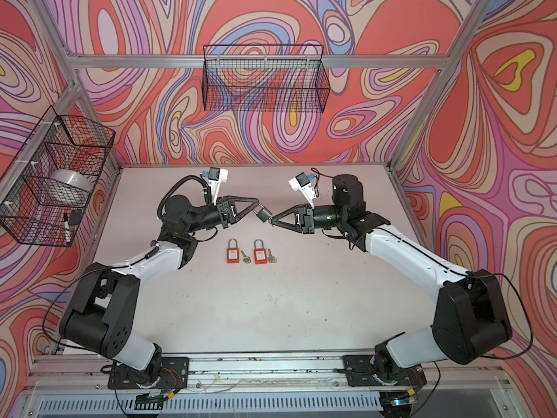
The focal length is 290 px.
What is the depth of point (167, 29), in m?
0.88
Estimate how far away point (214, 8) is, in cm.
84.1
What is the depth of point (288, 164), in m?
1.28
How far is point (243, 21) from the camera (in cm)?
86.8
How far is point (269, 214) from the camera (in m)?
0.74
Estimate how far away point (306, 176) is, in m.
0.72
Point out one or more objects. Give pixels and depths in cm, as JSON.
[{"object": "white tape roll", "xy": [73, 180], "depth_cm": 74.8}]
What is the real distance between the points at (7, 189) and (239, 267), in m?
0.65
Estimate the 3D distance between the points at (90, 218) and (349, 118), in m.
1.05
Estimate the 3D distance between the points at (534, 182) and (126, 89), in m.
1.18
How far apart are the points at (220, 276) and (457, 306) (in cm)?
63.1
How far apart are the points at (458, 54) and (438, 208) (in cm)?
49.5
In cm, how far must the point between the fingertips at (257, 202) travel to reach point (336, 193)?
19.0
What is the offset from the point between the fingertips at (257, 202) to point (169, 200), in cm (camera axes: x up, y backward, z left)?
0.7, 8.4, 20.1
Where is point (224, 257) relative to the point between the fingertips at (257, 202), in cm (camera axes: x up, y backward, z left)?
-19.0, -22.2, 9.6
